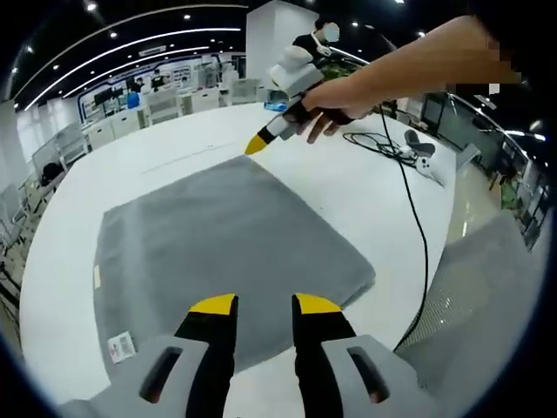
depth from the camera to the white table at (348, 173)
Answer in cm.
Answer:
Approximately 40.7 cm.
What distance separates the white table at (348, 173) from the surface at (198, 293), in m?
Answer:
Around 0.391 m, point to point.
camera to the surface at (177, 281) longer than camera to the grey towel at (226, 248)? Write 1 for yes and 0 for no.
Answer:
0
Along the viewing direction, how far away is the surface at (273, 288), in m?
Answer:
0.201 m from the camera.
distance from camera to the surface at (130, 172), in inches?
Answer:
It's roughly 15.5 in from the lens.
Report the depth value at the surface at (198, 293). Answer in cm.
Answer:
Around 18.9 cm.
